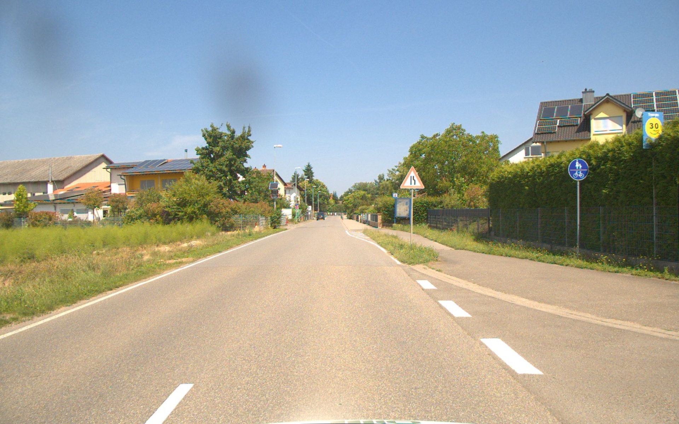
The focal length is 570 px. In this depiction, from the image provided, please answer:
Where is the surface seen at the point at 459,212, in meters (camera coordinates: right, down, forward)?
(7.05, 0.21, 35.00)

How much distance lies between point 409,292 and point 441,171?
45565 millimetres

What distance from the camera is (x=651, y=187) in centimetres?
1399

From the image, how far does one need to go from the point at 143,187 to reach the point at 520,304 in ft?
211

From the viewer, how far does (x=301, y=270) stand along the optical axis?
14.7 m

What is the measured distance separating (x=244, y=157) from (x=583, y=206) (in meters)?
44.0

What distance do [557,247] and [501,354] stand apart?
14389 mm

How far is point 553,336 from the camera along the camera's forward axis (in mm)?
7099

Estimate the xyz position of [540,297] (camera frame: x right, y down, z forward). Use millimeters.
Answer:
(3530, 1525, 10302)

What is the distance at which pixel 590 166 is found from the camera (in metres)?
16.6

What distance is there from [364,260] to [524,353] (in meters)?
11.6

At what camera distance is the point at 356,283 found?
40.0ft

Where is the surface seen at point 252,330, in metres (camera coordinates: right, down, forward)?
(-1.19, 1.50, 7.36)

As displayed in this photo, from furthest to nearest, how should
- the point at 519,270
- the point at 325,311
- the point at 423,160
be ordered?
the point at 423,160 → the point at 519,270 → the point at 325,311

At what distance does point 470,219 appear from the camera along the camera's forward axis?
106 feet

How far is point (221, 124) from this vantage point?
5598cm

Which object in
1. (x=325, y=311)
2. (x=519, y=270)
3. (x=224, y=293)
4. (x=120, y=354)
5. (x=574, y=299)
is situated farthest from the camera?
(x=519, y=270)

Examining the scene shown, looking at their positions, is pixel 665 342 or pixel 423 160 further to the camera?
pixel 423 160

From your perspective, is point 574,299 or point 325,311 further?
point 574,299

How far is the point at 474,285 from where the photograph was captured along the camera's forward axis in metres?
11.9

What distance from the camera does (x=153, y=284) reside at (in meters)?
12.6

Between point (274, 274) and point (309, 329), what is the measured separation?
6454mm

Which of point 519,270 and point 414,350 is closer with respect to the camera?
point 414,350
